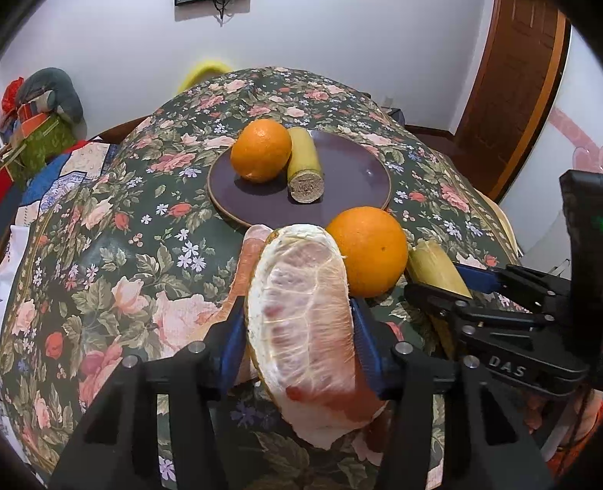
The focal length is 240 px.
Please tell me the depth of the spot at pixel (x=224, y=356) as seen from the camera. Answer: 7.4 centimetres
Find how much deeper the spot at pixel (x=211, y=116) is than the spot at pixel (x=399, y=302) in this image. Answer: 21.0 centimetres
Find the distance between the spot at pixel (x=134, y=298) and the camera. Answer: 14.2 centimetres
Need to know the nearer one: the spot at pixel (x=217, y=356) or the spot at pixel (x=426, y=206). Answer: The spot at pixel (x=217, y=356)
